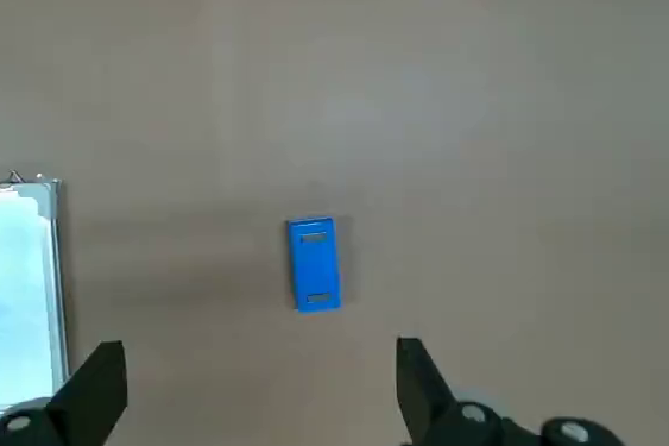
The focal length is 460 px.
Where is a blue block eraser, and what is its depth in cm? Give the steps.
Location: (310, 234)
Endpoints: (310, 219), (319, 310)
Size in the image = √((319 − 310)² + (310 − 219)²) = 91 px
Real size ≈ 10.8 cm
Distance from the camera = focal length × real size / size in the image = 460 × 10.8 / 91 = 54.6 cm
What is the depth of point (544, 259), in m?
0.572
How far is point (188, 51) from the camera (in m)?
0.563
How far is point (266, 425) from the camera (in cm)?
58.5
